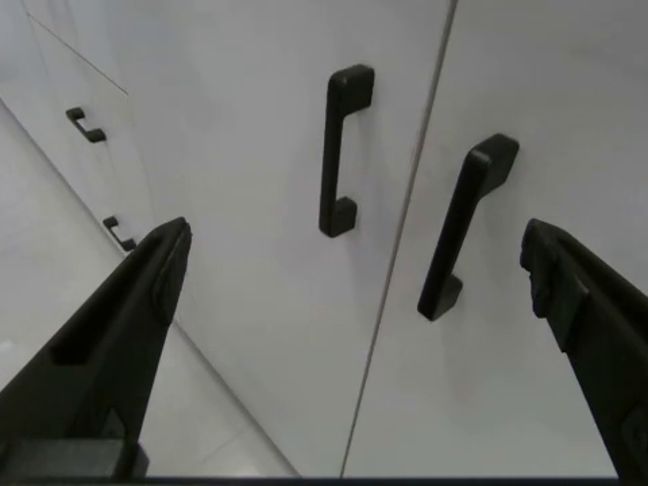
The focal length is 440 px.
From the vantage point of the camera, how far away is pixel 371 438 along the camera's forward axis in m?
0.400

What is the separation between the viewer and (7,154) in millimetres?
1259

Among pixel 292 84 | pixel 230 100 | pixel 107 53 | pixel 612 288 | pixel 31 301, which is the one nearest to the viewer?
pixel 612 288

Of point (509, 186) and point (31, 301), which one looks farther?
point (31, 301)

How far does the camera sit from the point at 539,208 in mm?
176

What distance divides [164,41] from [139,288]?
0.357 meters

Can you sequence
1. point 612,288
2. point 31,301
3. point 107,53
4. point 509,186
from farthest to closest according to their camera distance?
1. point 31,301
2. point 107,53
3. point 509,186
4. point 612,288

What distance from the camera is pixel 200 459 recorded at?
720 millimetres

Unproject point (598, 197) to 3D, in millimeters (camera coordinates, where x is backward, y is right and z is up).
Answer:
(-156, 98, 16)

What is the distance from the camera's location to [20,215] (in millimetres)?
1088

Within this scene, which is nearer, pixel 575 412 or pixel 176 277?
pixel 176 277

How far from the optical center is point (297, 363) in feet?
1.539

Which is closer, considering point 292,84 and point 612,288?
point 612,288

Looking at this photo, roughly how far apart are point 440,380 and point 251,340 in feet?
1.111

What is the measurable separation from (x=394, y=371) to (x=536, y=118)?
212 millimetres

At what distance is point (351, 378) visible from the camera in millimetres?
380

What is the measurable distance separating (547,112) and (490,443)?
0.202m

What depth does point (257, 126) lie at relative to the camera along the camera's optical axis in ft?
1.047

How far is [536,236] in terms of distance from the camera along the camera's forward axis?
0.112 metres

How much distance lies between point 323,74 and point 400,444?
0.294m

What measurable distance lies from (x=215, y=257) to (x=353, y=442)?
0.262 meters

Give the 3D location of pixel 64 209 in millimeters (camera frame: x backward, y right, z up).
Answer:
(-1098, -652, 83)

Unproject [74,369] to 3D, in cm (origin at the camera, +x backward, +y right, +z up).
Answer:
(-7.3, -4.2, -2.1)
